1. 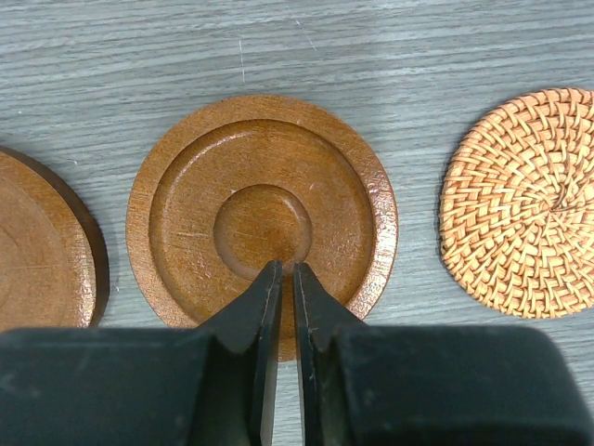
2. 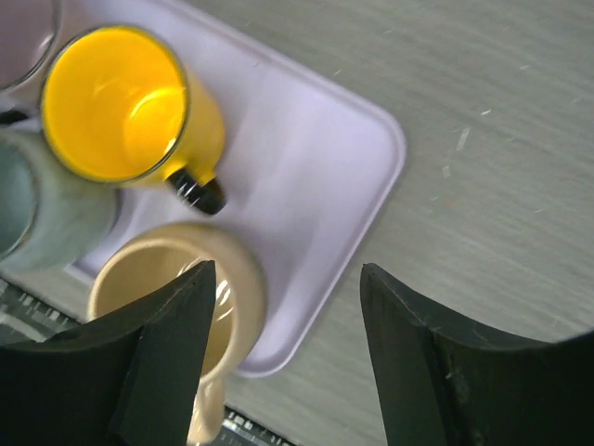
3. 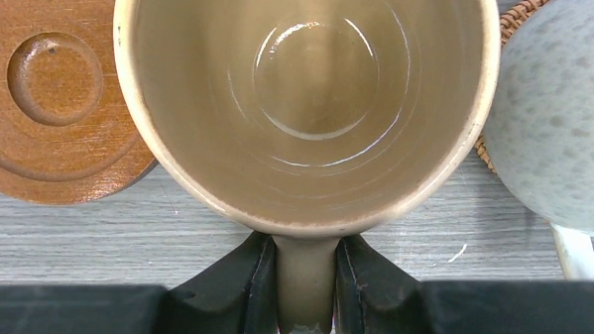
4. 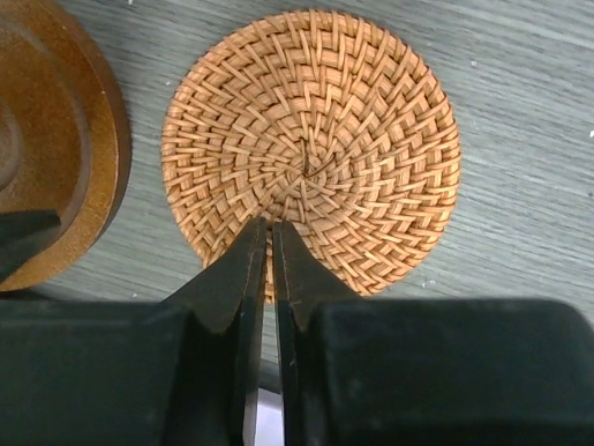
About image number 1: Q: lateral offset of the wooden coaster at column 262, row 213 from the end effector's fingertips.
Left by 0.010 m.
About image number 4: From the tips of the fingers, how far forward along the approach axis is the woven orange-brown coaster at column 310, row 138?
0.017 m.
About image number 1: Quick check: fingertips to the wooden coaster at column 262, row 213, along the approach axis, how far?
0.018 m.
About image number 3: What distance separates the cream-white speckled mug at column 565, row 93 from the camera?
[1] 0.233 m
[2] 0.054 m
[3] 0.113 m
3
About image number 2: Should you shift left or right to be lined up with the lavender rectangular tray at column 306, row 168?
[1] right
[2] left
1
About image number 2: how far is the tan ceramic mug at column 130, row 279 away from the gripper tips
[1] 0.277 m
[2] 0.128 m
2
